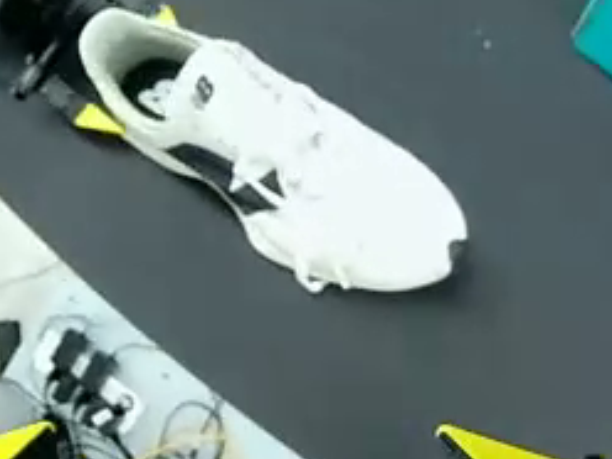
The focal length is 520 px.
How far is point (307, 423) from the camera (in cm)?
37.0
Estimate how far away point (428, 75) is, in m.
0.38
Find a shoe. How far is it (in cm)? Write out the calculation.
Pixel: (329, 198)
Endpoints: (231, 206), (307, 88)
Apparent size = sqrt((307 - 231)^2 + (206 - 88)^2) = 140 px
Physical size ≈ 9.2 cm
Distance = focal length * physical size / apparent size = 520 * 9.2 / 140 = 34.2 cm
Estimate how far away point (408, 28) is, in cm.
39.0
